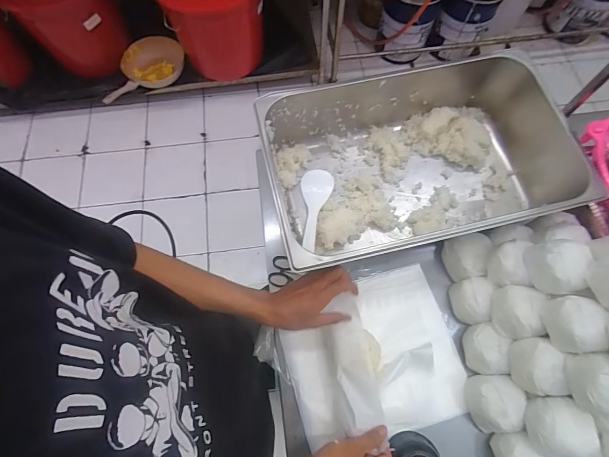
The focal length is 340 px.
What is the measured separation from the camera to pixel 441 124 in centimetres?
69.2

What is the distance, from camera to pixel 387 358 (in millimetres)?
577

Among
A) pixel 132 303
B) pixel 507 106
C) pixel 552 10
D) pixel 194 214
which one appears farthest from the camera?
pixel 552 10

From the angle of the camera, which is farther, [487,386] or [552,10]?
[552,10]

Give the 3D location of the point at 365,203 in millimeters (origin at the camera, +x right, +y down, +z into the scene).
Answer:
(121, -48, 668)

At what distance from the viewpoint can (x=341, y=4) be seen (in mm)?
1574

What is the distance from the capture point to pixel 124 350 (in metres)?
0.264

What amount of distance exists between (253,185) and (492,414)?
1339 millimetres

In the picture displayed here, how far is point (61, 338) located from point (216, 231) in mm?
1389

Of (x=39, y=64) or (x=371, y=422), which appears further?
(x=39, y=64)

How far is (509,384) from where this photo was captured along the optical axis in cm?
52.8

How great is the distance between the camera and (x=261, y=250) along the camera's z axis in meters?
1.530

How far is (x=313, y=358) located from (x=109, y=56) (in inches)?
70.95

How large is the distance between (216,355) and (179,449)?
12.29 inches

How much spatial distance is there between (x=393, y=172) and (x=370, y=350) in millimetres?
358

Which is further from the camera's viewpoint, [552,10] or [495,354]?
[552,10]

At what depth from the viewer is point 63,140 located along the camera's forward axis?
5.758 ft

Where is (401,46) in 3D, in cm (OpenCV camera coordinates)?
(51.1, -96.0, 178.9)

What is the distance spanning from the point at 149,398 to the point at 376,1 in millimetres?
2187

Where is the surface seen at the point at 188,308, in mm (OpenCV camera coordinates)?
(-151, 104, 441)

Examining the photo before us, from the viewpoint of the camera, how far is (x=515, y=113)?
71.1 cm

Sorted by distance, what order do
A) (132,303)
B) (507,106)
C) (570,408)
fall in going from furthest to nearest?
1. (507,106)
2. (570,408)
3. (132,303)

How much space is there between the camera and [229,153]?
1720 mm
